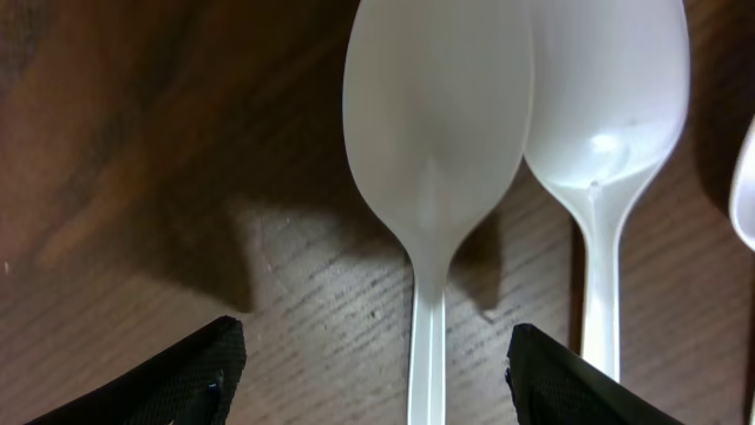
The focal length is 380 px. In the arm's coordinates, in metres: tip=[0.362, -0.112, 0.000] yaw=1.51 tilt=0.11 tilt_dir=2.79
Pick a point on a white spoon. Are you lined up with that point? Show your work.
White spoon: pixel (611, 43)
Where the gripper would land: (372, 324)
Gap right in the picture ≈ 0.050 m
Gap up in the picture ≈ 0.071 m
Picture right, in the arm's axes = (cos(yaw), sin(yaw)) = (cos(1.51), sin(1.51)) = (0.061, 0.998)
Picture up, in the arm's axes = (-sin(yaw), cos(yaw)) = (-0.998, 0.061)
Move = gap right · picture right + gap up · picture up = 0.050 · (0.061, 0.998) + 0.071 · (-0.998, 0.061) = (-0.068, 0.054) m
Target = tip + move = (0.362, -0.112) + (-0.068, 0.054) = (0.294, -0.058) m
Distance to move = √((-0.068)² + 0.054²) = 0.087 m
Lined up (within 0.02 m)? 0.087 ≥ 0.02, so no
